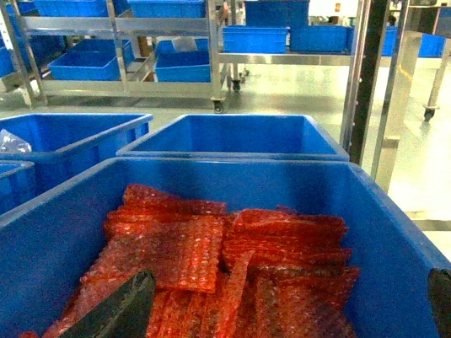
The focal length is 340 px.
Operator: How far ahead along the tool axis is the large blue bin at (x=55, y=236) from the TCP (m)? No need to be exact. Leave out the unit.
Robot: 0.20
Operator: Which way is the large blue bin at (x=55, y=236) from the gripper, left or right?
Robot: left
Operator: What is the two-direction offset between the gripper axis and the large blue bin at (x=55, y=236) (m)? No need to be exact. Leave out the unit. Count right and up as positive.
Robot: -0.21, -0.12
